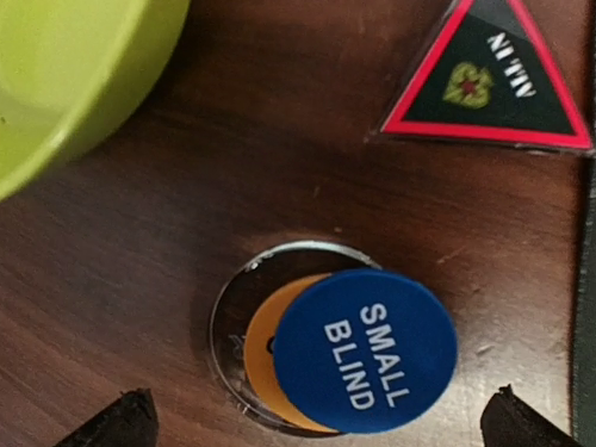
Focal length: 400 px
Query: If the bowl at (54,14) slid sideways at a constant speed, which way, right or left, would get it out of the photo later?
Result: Right.
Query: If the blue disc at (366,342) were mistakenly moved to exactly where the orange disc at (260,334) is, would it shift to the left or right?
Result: Left.
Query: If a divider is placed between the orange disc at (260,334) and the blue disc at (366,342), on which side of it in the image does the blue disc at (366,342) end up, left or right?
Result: Right.
